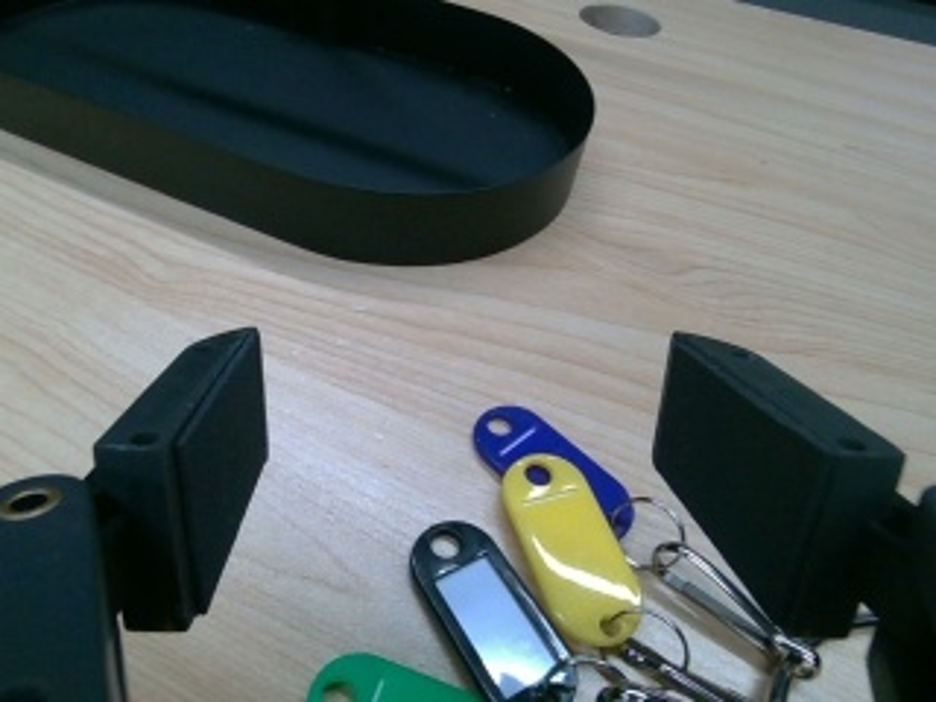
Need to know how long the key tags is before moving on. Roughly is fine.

5 cm

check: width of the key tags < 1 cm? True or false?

false

